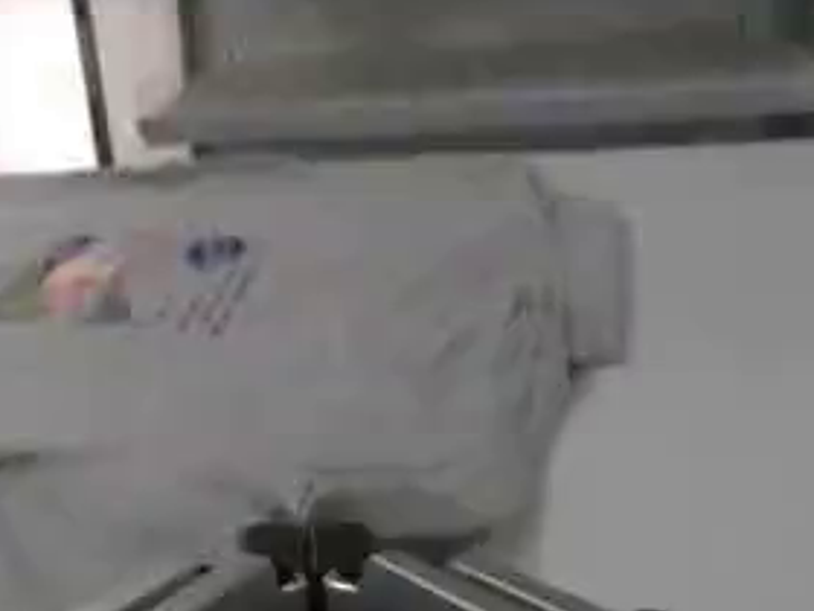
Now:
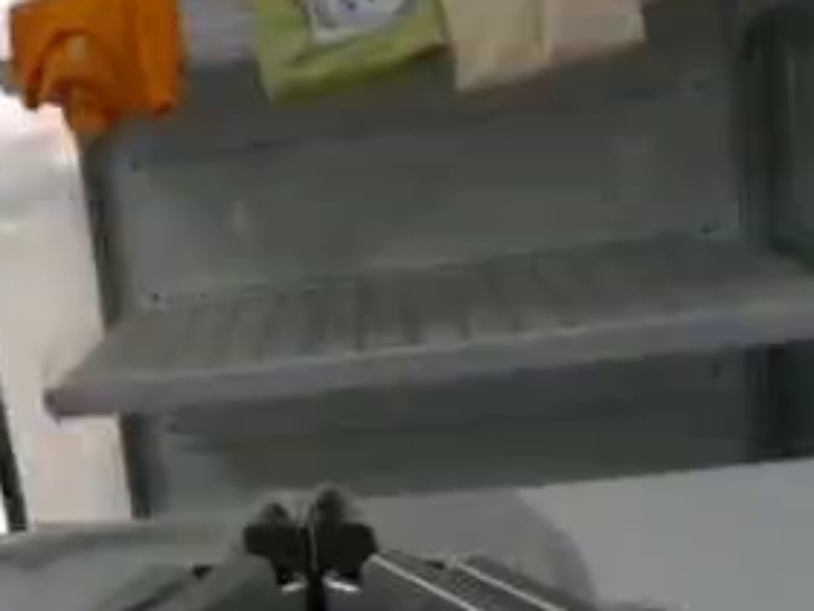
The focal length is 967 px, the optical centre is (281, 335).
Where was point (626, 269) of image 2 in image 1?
[657, 48]
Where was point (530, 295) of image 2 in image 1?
[566, 65]
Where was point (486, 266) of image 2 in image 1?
[533, 42]
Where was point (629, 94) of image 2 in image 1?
out of view
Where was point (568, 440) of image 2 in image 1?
hidden
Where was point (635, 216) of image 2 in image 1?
[675, 3]
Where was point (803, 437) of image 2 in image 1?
hidden
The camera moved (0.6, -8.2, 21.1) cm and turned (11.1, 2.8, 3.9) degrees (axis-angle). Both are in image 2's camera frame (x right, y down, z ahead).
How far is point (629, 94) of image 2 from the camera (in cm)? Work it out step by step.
In image 1: out of view, so can't triangulate
Depth by eye ≈ 131.8 cm
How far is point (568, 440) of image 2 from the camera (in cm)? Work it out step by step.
In image 1: hidden, so can't triangulate
Depth by eye ≈ 139.3 cm
